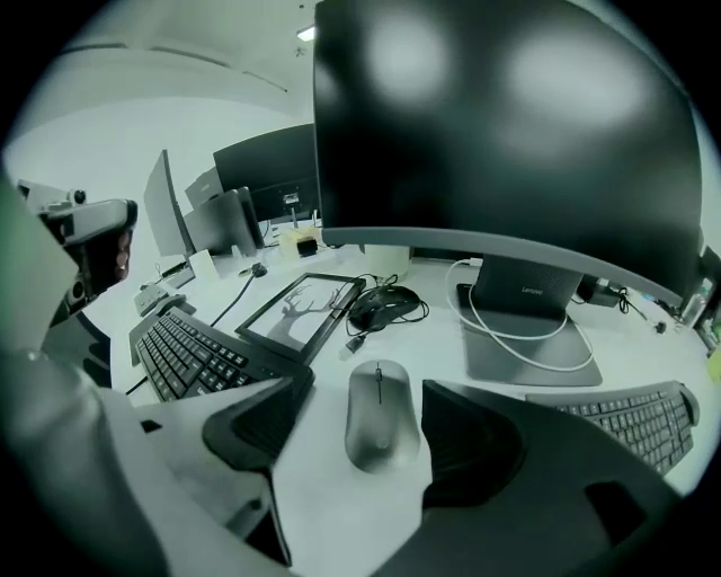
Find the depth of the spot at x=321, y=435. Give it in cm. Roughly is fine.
13
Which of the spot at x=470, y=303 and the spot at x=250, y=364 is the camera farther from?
spot at x=470, y=303
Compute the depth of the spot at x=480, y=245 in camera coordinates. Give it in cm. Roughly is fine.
12
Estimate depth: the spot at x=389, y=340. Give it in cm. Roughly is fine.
22
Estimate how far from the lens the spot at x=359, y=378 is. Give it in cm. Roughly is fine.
16
